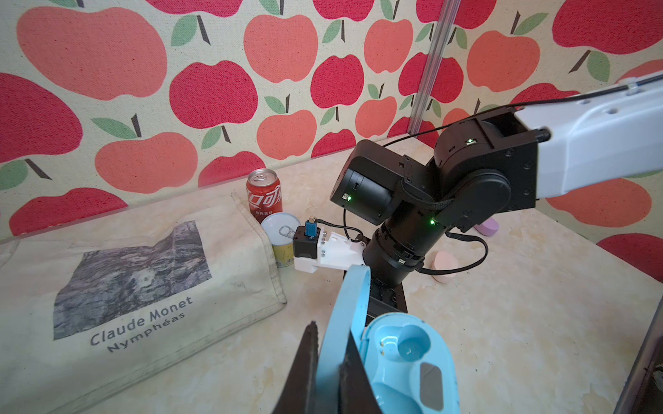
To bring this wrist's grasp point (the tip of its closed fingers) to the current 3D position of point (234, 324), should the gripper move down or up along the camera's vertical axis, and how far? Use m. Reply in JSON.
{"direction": "down", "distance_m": 0.118}

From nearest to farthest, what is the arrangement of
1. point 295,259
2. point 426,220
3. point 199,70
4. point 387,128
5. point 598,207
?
1. point 426,220
2. point 295,259
3. point 199,70
4. point 598,207
5. point 387,128

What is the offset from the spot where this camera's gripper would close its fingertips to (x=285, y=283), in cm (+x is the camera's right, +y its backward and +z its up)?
(-7.4, -31.3, -8.3)

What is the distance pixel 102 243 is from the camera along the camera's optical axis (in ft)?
1.356

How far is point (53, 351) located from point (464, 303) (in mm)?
559

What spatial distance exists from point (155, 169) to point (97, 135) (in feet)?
0.363

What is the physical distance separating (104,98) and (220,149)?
0.727 ft

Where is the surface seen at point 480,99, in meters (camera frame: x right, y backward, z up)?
(0.477, -0.718, 0.301)

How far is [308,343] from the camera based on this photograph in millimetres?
80

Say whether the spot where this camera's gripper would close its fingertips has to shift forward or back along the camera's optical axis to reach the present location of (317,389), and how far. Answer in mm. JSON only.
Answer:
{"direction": "back", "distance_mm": 26}

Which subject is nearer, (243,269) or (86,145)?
(243,269)

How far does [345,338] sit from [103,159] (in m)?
0.621

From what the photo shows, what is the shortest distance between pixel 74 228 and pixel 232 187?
0.305m

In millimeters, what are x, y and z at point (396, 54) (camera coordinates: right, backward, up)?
(221, -734, 440)

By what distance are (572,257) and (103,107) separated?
3.253 ft

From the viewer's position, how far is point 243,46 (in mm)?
507

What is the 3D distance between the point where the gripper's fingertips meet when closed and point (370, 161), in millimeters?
140

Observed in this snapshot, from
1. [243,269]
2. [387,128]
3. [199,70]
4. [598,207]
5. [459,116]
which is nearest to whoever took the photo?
[243,269]

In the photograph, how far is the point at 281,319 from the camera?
1.196 ft

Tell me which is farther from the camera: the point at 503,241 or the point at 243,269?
the point at 503,241

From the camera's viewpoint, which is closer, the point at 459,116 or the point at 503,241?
the point at 503,241

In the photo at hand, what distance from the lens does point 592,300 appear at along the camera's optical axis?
430 mm

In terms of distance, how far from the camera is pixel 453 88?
2.563 ft

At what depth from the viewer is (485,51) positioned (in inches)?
26.62

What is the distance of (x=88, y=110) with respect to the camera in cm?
42.6

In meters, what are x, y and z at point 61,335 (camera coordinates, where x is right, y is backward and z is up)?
(-0.293, -0.256, -0.138)

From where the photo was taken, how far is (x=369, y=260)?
0.858 ft
